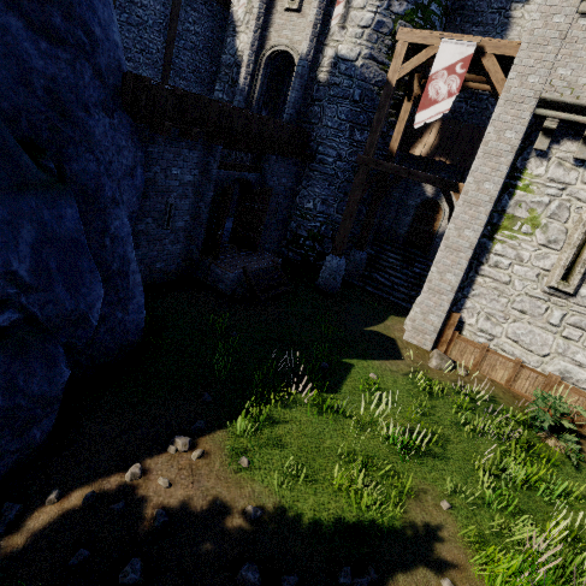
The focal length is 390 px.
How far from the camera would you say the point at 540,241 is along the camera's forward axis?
37.1 feet

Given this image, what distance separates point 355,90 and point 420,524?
48.8 ft

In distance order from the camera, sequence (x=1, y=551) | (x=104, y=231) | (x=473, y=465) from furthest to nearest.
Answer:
(x=473, y=465)
(x=104, y=231)
(x=1, y=551)

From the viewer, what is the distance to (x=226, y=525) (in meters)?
6.09

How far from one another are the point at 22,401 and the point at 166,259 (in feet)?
23.0

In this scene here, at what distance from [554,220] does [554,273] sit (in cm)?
155

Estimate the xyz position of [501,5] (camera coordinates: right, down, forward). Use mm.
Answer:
(8718, -12080, 15067)

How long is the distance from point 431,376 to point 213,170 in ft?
30.2

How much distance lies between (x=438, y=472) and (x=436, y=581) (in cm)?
218

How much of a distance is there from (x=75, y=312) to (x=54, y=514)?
116 inches

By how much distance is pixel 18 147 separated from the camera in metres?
5.95

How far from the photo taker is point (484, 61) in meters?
11.4

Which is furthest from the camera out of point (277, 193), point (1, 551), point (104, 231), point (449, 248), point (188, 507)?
point (277, 193)

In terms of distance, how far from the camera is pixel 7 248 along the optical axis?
5.43m

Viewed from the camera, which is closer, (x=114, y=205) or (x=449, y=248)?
(x=114, y=205)

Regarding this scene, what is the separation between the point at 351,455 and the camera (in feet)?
25.0

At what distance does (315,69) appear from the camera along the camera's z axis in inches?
612

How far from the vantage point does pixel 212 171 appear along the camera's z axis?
11978 mm

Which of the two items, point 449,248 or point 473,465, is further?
point 449,248

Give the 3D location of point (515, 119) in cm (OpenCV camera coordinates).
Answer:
(631, -495, 1050)

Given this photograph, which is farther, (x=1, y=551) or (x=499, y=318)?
(x=499, y=318)

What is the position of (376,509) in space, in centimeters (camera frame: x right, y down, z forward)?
(142, 366, 697)

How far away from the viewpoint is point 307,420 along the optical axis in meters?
8.49
